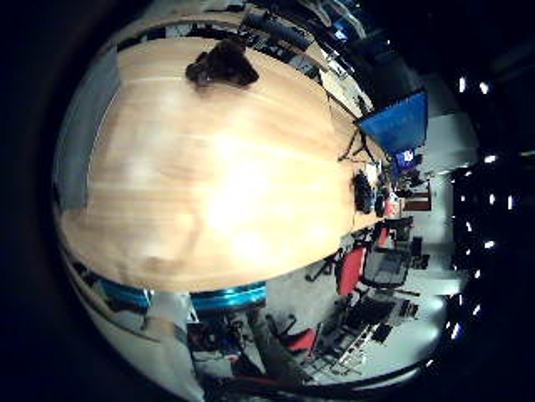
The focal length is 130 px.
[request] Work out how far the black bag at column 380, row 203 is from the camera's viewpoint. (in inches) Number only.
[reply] 29.5
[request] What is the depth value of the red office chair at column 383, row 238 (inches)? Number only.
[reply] 58.0
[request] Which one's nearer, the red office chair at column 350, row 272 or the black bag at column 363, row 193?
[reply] black bag
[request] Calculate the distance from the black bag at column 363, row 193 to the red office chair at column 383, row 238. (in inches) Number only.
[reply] 66.8
